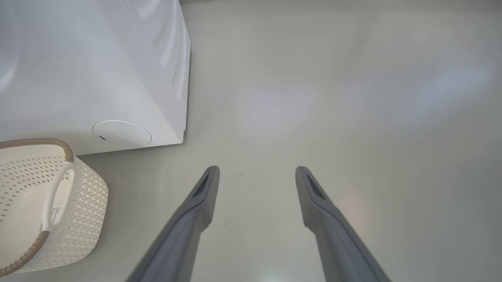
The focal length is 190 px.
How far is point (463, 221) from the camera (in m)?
0.35
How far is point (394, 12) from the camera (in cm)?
78.9
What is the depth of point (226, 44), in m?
0.68
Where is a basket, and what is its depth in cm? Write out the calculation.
Pixel: (78, 195)
Edges: (54, 138), (54, 267)
Size in the image = 267 - 138 = 129 px
Actual size ≈ 20.7 cm
Distance = focal length × actual size / size in the image = 190 × 20.7 / 129 = 30.5 cm
